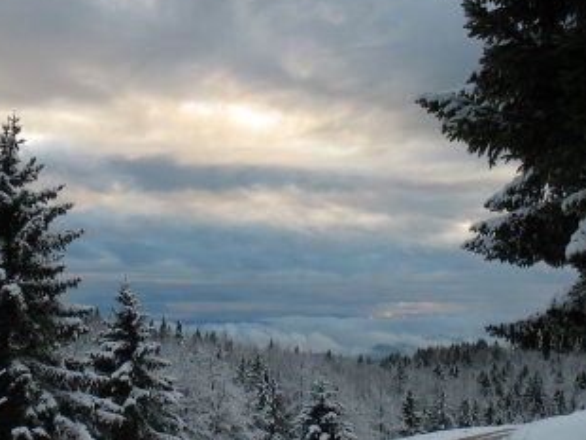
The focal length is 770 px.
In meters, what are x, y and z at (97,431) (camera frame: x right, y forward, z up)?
(-6.72, 27.12, -7.21)

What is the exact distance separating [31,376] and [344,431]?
25956mm

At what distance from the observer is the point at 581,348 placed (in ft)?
25.5

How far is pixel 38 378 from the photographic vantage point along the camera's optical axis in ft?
67.4

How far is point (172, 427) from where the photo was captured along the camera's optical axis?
2729 centimetres

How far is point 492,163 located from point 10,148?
1759cm

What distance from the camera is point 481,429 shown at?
246 feet

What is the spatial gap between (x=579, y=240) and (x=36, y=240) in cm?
1713

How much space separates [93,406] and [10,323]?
10.5ft

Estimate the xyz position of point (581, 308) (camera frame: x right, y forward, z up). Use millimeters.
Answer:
(2532, 6869, -769)

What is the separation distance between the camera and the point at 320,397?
141 feet

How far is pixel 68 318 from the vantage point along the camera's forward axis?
21067 millimetres

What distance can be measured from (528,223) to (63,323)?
15602 millimetres

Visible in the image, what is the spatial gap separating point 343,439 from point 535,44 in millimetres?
39379

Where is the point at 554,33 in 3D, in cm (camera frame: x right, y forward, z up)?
(176, 512, 126)

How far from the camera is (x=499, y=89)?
555cm

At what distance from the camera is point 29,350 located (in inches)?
818

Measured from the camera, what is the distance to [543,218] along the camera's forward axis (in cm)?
784
